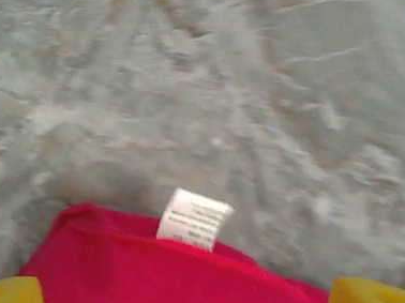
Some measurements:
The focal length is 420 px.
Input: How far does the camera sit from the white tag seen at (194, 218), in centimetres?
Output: ~20.8cm
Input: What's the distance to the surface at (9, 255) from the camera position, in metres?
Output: ~0.220m
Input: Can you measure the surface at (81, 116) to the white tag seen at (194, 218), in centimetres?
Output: ~8.7cm
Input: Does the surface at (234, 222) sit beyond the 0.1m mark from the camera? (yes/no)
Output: Yes
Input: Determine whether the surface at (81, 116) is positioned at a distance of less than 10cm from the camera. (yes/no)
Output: No
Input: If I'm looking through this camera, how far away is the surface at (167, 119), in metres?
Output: ~0.259m
